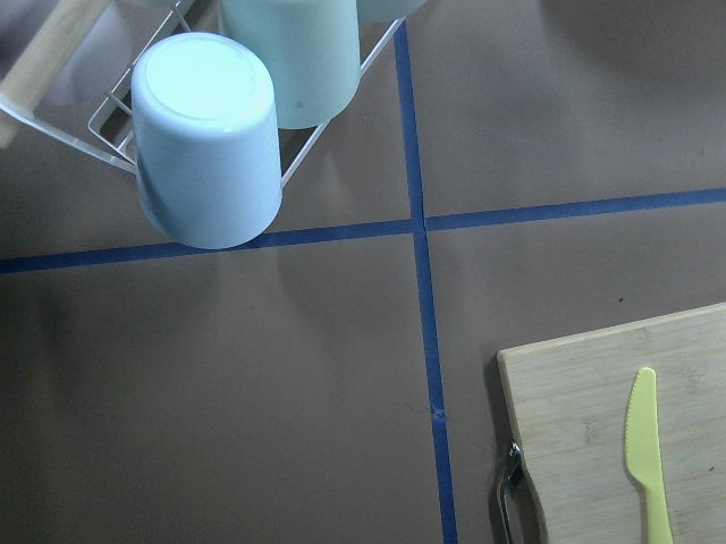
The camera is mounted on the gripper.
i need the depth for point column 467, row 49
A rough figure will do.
37 centimetres
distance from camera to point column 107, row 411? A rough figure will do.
36 centimetres
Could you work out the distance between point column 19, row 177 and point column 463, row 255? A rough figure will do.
31 centimetres
